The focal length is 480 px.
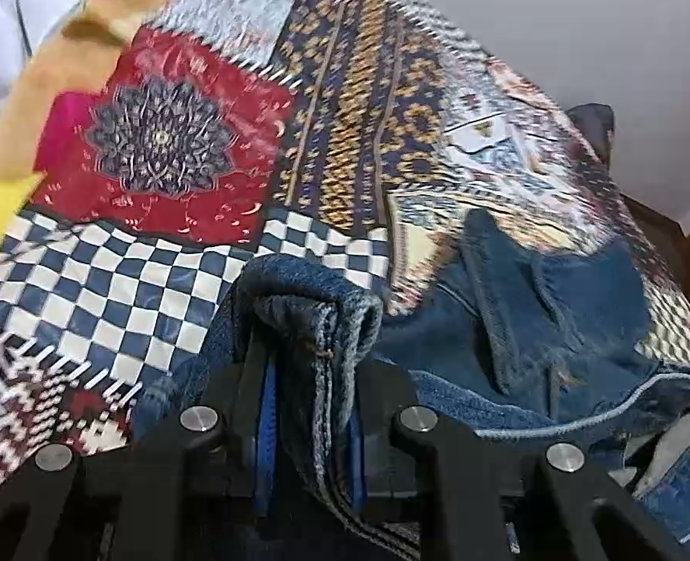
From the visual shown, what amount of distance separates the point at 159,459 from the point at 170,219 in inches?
9.76

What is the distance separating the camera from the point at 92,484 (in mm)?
65

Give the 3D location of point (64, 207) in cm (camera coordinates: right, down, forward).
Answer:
(-18.0, -4.2, 26.8)

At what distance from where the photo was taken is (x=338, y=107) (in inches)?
16.44

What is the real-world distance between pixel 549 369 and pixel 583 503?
0.226 metres

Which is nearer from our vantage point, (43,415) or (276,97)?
(43,415)

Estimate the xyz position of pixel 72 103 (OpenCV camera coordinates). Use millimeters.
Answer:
(-215, -134, 313)

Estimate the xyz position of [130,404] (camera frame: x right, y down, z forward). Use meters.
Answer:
(-0.107, 0.067, 0.221)

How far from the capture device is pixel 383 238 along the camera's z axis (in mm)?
319

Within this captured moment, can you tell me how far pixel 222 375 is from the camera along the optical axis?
0.092 metres

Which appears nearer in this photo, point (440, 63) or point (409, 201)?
point (409, 201)

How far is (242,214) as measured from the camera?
313 millimetres

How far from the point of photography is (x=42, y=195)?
0.865ft

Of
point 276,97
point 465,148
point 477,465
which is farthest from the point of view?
point 465,148

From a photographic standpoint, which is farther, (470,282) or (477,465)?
(470,282)

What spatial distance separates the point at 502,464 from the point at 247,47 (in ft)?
1.363

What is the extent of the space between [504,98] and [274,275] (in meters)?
0.590

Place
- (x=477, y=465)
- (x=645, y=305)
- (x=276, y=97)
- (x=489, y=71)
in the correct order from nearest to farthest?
(x=477, y=465), (x=645, y=305), (x=276, y=97), (x=489, y=71)

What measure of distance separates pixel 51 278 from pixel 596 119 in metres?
1.601

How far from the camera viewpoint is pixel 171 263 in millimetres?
257

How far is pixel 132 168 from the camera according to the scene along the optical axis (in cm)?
31.6

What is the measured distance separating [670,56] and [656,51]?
7.3 centimetres

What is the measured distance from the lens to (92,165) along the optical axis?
11.65 inches
